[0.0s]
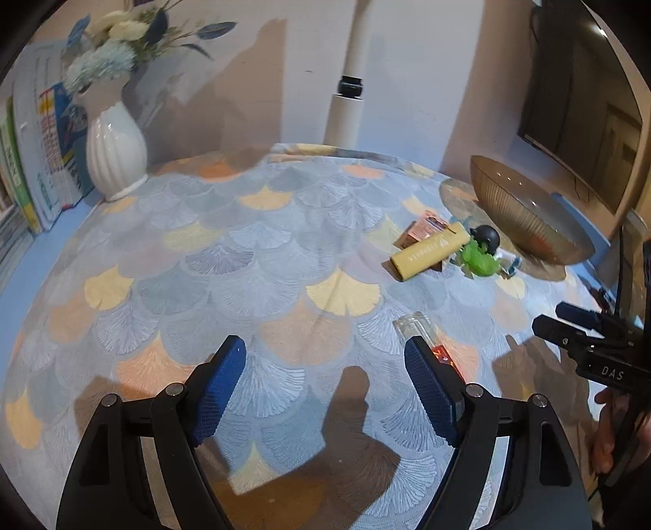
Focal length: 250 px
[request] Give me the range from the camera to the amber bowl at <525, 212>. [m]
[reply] 0.216 m
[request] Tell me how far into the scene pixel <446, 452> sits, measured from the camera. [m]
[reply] 0.103 m
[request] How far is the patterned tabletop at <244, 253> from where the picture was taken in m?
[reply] 0.194 m
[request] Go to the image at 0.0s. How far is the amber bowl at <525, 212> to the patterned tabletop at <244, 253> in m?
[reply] 0.306 m
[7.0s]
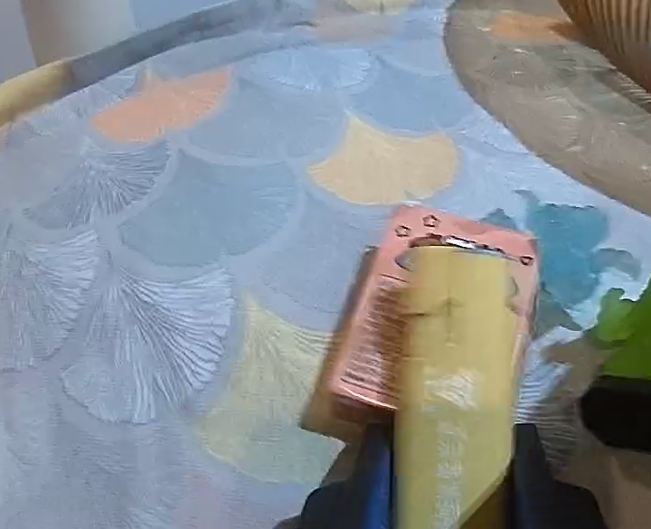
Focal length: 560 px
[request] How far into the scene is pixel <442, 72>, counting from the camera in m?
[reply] 0.230 m
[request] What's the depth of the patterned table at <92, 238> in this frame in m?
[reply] 0.162 m
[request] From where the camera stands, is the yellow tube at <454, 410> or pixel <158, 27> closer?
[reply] the yellow tube at <454, 410>
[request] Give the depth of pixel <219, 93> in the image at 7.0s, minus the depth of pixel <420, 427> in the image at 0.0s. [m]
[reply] 0.090 m
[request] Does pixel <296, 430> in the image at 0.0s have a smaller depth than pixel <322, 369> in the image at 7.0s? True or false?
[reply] true
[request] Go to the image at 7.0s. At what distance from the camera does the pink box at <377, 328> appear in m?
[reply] 0.125 m
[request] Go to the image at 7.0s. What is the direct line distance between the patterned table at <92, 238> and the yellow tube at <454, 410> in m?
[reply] 0.120 m
